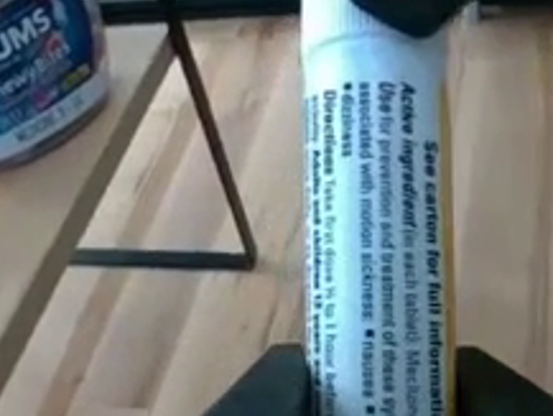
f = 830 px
Question: depth of the spot at pixel (x=75, y=141)
I need it in inches. Answer in a sentence.
Answer: It's roughly 11.9 inches from the lens.

Question: Report the depth value at the spot at pixel (x=340, y=213). I need it in inches. Tell me briefly.
Answer: Somewhere near 4.0 inches.

Question: Say whether the spot at pixel (x=294, y=312) is located less than 9 inches from the camera that shot this. Answer yes or no.
Answer: No.

